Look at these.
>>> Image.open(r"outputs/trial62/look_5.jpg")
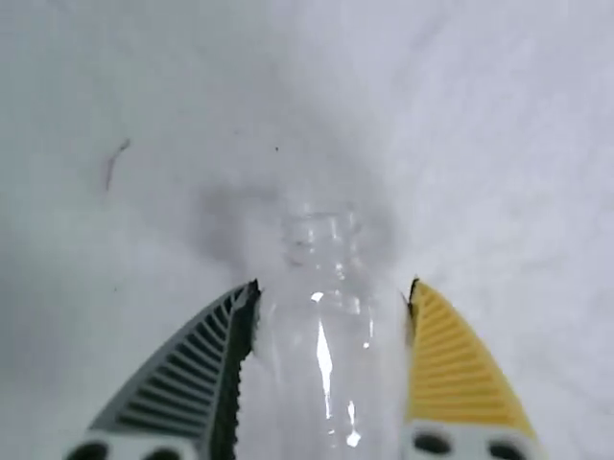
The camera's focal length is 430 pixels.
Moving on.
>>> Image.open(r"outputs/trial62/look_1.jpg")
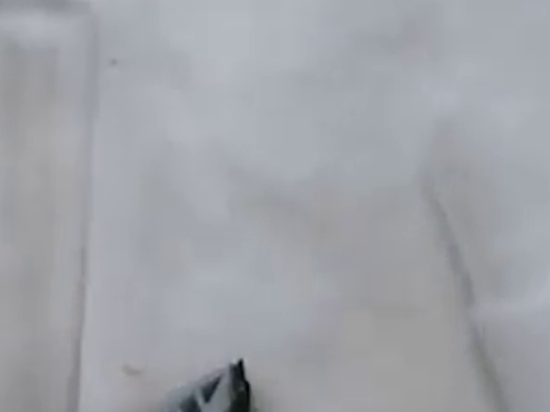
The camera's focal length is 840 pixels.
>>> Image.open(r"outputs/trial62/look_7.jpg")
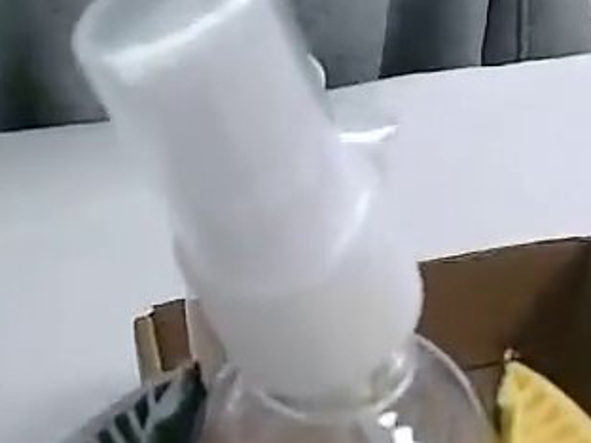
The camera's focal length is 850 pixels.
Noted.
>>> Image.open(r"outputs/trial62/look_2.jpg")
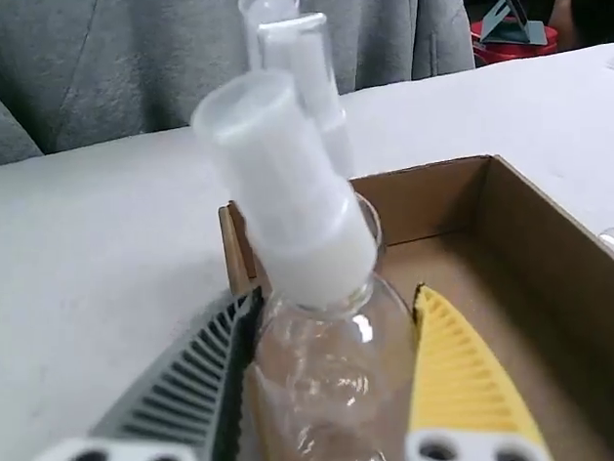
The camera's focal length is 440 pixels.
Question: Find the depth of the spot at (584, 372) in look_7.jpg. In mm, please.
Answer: 285 millimetres

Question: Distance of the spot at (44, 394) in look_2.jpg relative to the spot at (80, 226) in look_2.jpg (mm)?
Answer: 145 millimetres

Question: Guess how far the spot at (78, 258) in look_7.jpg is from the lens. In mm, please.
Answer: 354 millimetres

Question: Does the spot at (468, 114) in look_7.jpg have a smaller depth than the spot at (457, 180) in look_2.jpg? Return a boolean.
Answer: false

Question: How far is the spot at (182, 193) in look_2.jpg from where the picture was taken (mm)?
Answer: 357 millimetres

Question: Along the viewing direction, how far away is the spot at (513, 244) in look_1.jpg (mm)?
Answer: 123 millimetres

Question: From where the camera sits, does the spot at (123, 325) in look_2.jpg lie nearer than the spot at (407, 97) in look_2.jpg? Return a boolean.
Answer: true

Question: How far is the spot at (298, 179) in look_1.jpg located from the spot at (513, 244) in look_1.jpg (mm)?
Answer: 34 millimetres

